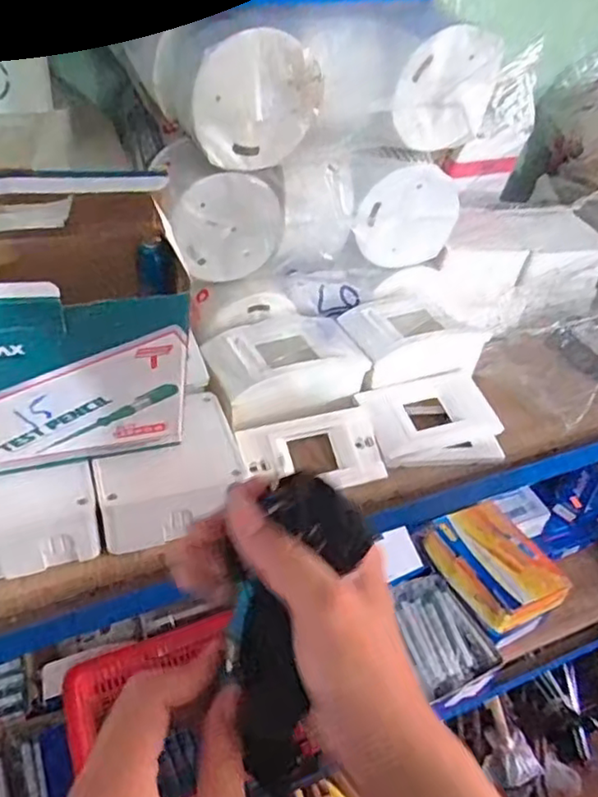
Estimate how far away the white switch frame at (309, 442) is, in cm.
51.5
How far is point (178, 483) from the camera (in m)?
0.452
